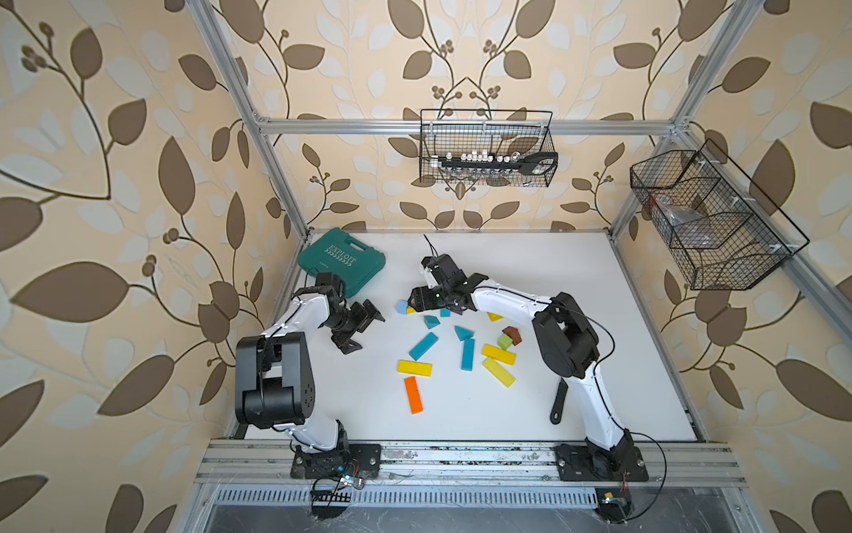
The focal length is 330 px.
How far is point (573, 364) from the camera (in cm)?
56.1
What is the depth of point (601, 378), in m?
0.613
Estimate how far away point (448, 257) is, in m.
0.794
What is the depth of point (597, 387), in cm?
60.2
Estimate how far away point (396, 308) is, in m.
1.019
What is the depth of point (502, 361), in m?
0.908
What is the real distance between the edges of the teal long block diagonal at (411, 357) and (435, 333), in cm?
9.6
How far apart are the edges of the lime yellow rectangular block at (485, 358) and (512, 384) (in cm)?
9.6
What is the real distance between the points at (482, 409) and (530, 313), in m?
0.370
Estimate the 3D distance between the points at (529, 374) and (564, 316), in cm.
34.0
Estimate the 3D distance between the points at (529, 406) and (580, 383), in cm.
29.3
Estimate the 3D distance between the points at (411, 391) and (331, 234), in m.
0.624
